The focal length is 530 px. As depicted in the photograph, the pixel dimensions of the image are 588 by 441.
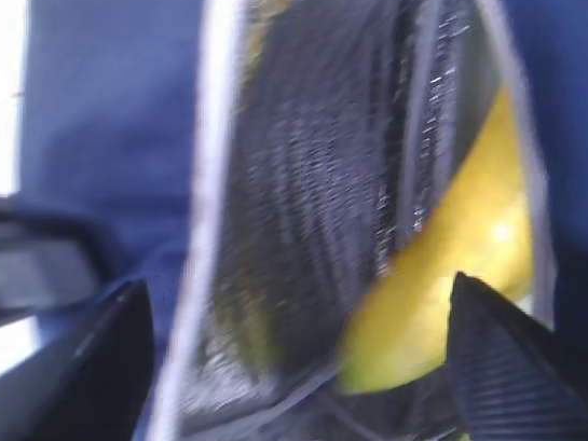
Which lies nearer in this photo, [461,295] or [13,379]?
[13,379]

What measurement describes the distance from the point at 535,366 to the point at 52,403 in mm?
72

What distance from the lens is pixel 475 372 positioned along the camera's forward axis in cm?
10.4

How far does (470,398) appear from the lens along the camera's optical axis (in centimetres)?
10.7

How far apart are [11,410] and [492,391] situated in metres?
0.078

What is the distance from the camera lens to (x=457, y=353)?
0.369ft

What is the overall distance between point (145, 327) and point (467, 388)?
2.68 inches

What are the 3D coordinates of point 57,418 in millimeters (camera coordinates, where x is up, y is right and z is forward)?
(-28, -33, 77)

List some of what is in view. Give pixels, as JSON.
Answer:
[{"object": "banana", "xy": [463, 263]}]

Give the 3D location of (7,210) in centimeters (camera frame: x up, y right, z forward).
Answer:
(0.3, -8.3, 15.5)

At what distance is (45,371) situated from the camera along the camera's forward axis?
0.082 meters

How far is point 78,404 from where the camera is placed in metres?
0.085

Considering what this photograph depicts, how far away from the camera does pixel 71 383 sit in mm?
82

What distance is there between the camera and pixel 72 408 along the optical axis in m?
0.083

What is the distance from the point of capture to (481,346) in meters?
0.100
